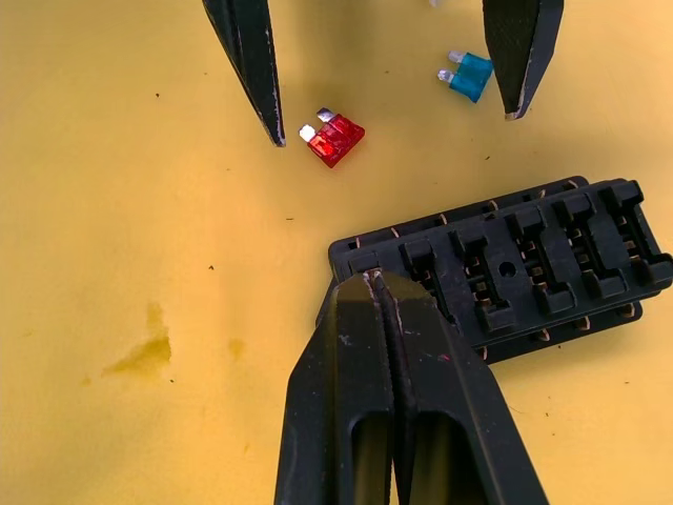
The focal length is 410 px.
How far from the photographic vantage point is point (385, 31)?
0.164m

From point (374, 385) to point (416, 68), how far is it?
140 mm

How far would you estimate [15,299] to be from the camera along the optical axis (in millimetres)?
127

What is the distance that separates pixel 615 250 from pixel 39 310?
7.13 inches

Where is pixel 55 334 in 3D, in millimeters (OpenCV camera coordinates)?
(-88, 26, 126)

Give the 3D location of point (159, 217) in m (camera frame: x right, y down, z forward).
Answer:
(-0.060, -0.012, 0.138)

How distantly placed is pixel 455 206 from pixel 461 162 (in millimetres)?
20

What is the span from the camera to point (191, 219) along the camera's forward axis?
5.46 inches

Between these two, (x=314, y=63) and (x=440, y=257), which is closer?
(x=440, y=257)

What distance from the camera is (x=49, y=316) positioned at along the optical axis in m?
0.127

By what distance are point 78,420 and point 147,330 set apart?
1.27 inches

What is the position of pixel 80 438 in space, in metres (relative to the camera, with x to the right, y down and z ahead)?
(-0.077, 0.056, 0.121)

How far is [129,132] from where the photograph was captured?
143 millimetres

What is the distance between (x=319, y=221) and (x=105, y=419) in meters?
0.091

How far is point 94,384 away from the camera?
0.125 meters

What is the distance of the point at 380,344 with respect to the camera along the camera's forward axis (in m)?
0.067

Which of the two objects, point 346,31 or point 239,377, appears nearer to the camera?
point 239,377

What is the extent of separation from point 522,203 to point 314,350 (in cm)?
10.4

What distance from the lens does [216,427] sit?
0.411 ft

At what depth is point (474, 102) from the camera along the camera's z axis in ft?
0.517
